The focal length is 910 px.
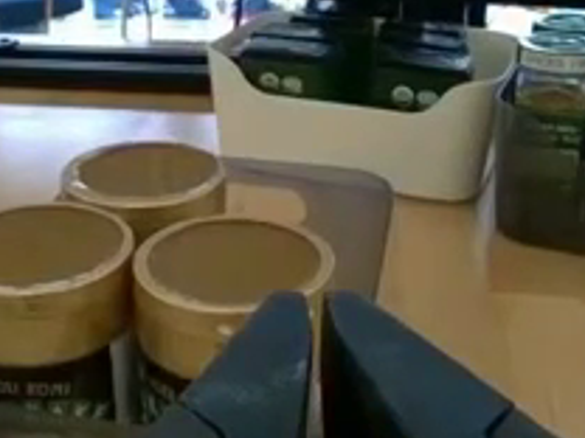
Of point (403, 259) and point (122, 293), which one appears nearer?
point (122, 293)

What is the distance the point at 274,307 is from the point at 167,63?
2.374 feet

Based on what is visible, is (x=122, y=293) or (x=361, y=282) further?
(x=361, y=282)

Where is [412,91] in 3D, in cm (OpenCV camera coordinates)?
(7.3, -8.0, 56.9)

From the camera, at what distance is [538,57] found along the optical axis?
19.79 inches

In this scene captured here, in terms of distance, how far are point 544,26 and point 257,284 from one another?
1.134 feet

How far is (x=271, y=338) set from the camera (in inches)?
3.59

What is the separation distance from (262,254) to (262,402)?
19.8 cm

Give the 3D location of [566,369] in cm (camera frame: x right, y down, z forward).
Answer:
(12.0, 6.6, 41.4)

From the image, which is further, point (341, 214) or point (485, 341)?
point (341, 214)

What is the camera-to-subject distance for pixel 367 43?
1.901 ft

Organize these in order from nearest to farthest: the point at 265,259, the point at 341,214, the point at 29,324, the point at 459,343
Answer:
the point at 29,324
the point at 265,259
the point at 459,343
the point at 341,214

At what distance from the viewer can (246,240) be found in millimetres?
277

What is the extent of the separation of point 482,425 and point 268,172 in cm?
52.6

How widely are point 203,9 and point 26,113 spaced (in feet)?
6.864

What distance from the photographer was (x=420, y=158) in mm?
575

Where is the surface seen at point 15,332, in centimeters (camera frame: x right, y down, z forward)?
(-7.7, 3.2, 25.0)

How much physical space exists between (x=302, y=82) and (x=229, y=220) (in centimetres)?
31.9

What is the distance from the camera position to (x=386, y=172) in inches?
23.16

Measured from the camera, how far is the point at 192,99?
742 millimetres

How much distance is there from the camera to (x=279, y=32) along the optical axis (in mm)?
612

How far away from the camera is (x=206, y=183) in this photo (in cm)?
30.9

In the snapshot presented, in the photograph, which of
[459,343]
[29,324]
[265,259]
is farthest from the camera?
[459,343]
